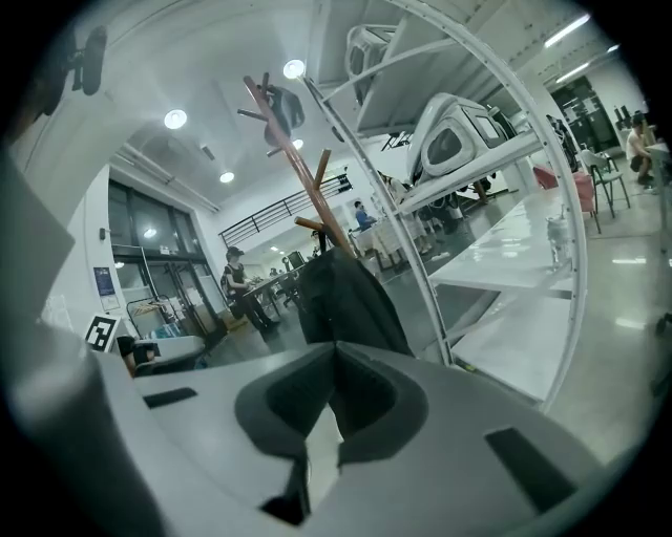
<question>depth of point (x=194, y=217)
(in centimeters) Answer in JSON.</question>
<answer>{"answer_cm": 434.6}</answer>
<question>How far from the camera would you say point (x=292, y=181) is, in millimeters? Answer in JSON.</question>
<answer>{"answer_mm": 5487}</answer>
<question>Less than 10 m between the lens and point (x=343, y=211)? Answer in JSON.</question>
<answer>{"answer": true}</answer>
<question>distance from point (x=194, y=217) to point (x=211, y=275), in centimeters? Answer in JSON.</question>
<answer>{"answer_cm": 215.4}</answer>
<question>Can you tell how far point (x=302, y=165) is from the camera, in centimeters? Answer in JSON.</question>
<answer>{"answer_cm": 35.8}</answer>
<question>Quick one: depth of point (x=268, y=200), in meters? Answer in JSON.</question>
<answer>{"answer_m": 5.412}</answer>
